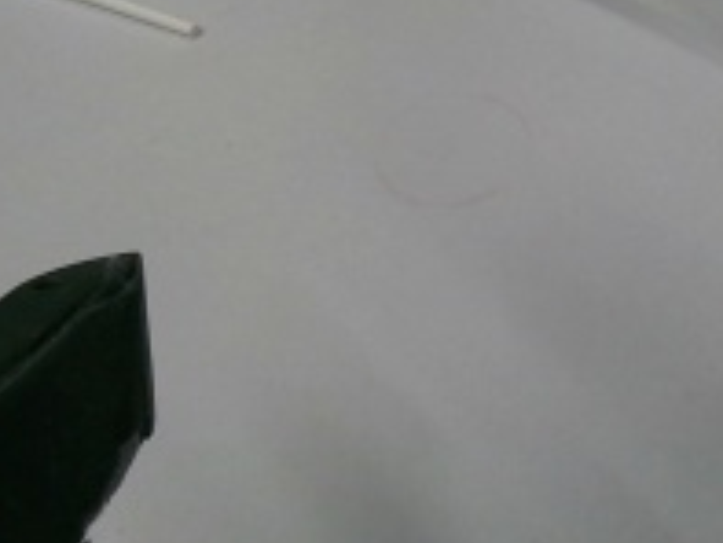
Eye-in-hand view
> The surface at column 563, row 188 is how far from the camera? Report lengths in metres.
0.180 m
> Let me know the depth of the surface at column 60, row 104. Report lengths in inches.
9.6 in
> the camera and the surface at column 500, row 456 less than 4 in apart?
No
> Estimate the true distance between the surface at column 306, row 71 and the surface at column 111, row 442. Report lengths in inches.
6.5 in
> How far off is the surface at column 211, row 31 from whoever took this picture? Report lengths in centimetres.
25.0 cm
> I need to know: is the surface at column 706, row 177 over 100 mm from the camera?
Yes
